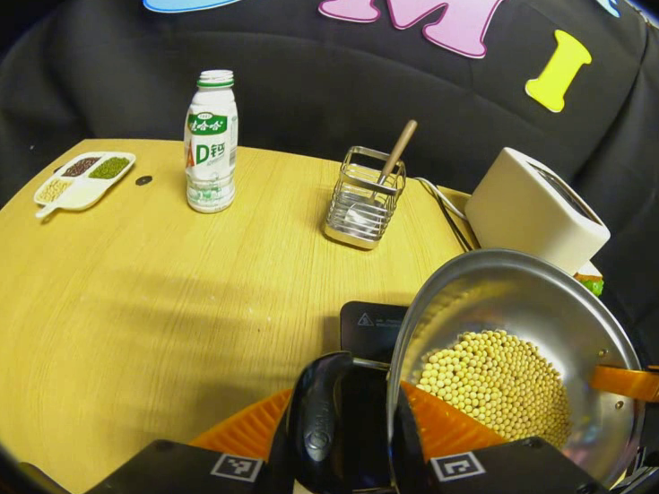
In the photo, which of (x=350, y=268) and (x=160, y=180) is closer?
(x=350, y=268)

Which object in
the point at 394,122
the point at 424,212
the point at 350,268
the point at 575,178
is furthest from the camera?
the point at 575,178

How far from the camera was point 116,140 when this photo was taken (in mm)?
452

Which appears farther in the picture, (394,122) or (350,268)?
(394,122)

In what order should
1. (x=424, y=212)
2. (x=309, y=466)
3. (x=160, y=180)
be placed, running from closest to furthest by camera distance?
1. (x=309, y=466)
2. (x=160, y=180)
3. (x=424, y=212)

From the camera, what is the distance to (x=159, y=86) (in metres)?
0.429

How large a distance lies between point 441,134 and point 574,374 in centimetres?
57.0

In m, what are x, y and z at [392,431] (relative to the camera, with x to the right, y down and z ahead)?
(0.023, 0.080, 0.087)

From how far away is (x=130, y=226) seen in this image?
302 millimetres

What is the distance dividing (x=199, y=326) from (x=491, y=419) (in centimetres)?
26.4

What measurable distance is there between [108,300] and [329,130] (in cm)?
52.9

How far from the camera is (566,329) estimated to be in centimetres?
20.2

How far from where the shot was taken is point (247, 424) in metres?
0.090

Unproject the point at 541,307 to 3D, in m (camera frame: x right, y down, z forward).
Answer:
(0.200, 0.063, 0.213)

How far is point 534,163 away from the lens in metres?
0.361

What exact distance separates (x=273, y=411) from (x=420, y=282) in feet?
0.876

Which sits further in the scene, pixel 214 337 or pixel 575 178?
pixel 575 178

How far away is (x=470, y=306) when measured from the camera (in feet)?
0.695

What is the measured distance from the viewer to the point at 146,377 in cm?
18.1

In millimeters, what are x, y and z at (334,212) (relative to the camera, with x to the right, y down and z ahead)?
(6, -48, 340)

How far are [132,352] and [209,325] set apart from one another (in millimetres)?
82

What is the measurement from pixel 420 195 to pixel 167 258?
427 mm

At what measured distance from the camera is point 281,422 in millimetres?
93
